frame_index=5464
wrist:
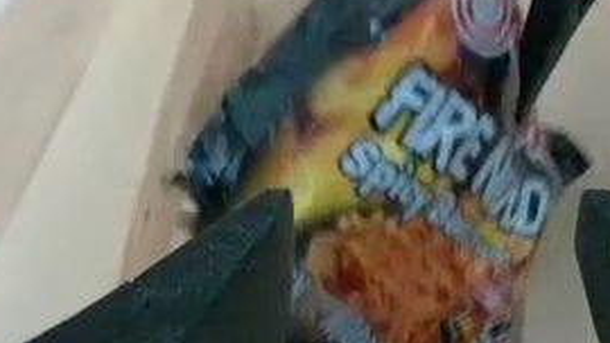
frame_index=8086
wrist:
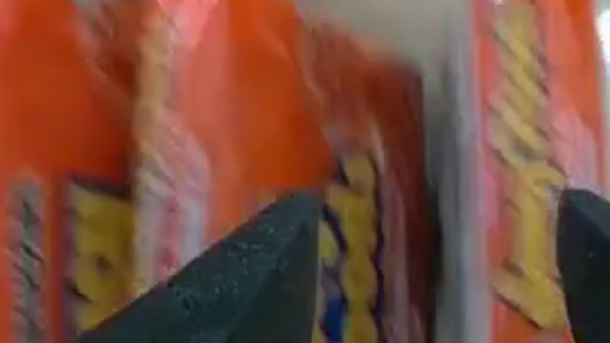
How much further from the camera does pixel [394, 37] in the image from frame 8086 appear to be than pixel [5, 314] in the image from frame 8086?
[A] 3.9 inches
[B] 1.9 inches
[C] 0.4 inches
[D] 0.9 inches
A

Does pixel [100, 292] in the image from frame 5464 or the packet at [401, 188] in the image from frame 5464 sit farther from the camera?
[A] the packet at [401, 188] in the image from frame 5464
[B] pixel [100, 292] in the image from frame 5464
B

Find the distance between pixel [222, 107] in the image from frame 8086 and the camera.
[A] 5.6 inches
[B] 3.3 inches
A

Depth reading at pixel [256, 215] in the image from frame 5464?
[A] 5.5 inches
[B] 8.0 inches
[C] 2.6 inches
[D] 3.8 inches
D

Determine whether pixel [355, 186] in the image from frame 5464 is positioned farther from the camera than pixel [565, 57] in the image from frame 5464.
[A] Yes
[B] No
B

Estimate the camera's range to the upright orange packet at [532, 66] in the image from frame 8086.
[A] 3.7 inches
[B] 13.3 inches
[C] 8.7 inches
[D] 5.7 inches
D

